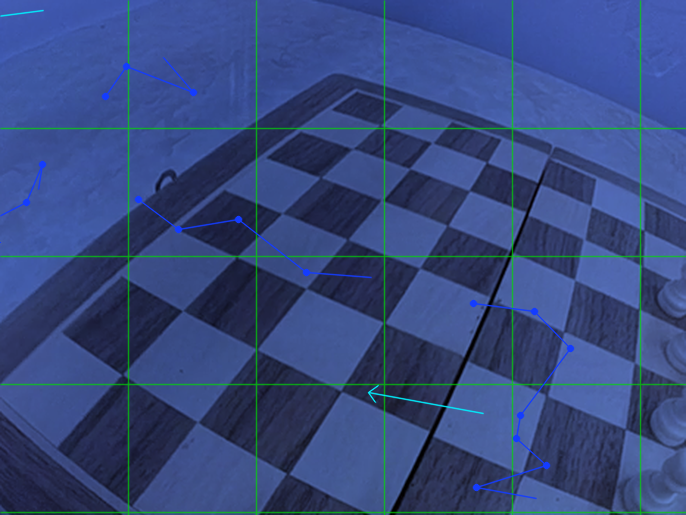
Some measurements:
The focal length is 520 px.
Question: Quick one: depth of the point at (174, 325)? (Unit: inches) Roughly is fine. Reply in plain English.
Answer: Looks like 6 in.

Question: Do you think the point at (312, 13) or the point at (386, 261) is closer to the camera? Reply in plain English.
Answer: The point at (386, 261), it seems.

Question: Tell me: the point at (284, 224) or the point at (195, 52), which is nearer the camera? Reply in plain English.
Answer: The point at (284, 224), it seems.

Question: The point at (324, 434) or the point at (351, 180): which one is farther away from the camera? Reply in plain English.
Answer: The point at (351, 180) is the more distant one.

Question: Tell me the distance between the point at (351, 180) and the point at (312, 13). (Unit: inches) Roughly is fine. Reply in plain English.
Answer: approx 14 in

